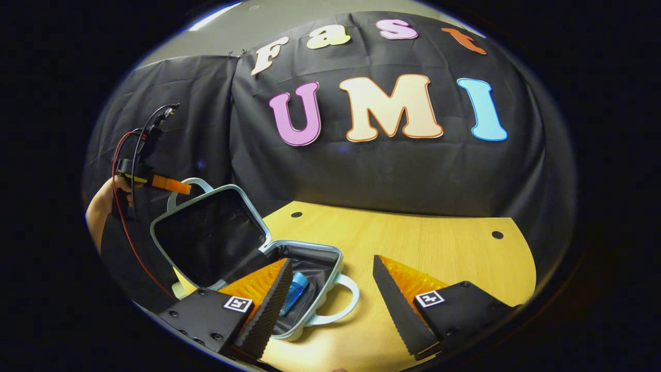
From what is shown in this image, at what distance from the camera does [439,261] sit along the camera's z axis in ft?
1.199

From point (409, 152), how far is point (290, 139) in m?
0.539

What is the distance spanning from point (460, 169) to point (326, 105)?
0.634 meters

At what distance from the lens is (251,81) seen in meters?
0.742

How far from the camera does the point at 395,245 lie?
484 mm

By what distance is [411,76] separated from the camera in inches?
17.87

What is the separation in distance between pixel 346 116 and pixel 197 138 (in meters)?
0.853

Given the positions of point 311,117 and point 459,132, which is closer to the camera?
point 459,132

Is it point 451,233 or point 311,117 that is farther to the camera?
point 311,117

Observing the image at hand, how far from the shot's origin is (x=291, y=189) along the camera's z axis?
877mm

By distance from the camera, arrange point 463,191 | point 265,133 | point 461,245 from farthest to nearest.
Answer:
point 265,133
point 463,191
point 461,245

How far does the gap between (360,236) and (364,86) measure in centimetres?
66.8

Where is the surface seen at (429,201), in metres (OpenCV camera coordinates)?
(0.409, 0.050, 0.593)

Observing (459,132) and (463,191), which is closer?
(459,132)

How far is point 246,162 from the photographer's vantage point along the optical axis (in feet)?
3.107

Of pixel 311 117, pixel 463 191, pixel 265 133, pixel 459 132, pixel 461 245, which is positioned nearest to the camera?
pixel 461 245

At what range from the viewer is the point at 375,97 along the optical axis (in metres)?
0.542

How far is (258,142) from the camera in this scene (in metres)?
0.853

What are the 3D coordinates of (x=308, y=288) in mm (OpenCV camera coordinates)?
(-54, 269, 337)

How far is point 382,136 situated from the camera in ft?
1.927

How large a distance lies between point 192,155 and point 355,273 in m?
1.033

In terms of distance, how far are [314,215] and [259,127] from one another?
0.634m

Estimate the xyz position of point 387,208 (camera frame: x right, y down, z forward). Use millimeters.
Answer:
(250, 89, 689)
